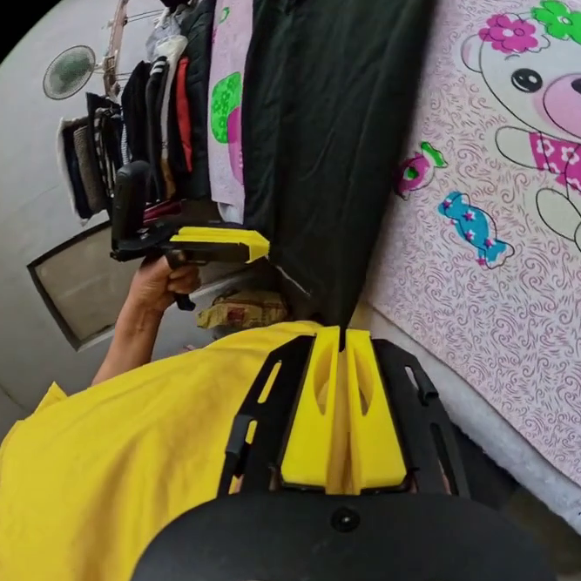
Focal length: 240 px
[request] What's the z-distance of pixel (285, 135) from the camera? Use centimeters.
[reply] Around 21.6cm.
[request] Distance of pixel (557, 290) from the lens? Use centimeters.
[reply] I'd estimate 7.1cm.
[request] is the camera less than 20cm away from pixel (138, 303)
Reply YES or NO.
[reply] NO
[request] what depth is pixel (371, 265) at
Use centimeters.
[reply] That's 19.3cm.
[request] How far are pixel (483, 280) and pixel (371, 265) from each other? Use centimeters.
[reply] I'd say 9.3cm.
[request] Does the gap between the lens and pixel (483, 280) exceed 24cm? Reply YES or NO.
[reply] NO
